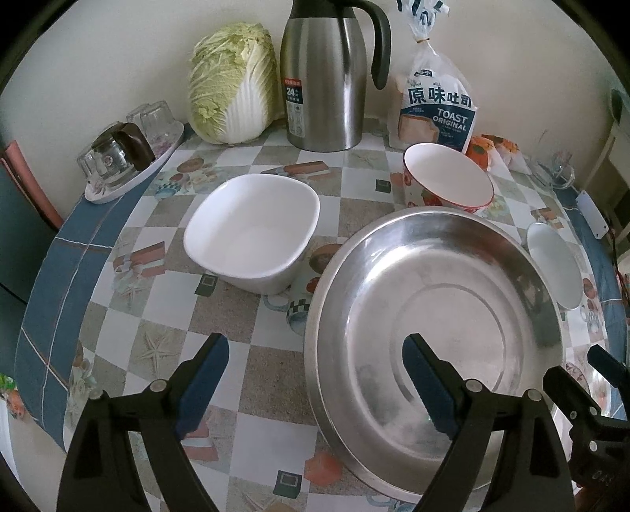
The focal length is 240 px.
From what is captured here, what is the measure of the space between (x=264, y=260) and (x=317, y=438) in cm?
17.5

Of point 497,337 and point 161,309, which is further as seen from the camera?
point 161,309

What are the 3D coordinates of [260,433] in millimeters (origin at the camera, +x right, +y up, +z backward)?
(-43, -132, -160)

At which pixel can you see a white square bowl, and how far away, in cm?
[252, 232], 26.1 cm

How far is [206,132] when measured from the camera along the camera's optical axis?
314 millimetres

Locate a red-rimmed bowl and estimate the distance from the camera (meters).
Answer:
[449, 185], 0.263 meters

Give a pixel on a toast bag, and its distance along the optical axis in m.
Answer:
(433, 110), 0.256 m

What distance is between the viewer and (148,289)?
22.8cm

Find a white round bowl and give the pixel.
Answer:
(555, 264)

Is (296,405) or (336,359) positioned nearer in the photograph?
(336,359)

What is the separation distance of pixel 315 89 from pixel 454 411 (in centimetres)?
35.3

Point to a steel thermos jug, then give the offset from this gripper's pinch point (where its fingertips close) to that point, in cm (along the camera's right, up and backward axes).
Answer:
(323, 79), offset (1.3, 28.6, -11.4)

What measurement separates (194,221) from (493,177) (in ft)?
1.494

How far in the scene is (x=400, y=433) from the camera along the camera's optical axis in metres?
0.131

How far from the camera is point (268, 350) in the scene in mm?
197

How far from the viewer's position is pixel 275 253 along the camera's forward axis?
0.245 m

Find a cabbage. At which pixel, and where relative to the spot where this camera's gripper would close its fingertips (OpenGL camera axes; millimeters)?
(232, 99), offset (-115, 277, -134)

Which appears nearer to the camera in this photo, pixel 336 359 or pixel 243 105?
pixel 336 359

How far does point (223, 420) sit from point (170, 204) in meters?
0.288

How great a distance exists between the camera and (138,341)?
19.7 centimetres

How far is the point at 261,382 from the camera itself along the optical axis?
183mm

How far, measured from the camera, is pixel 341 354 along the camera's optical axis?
0.158 meters

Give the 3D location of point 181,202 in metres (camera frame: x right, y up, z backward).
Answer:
(-0.187, 0.096, -0.295)
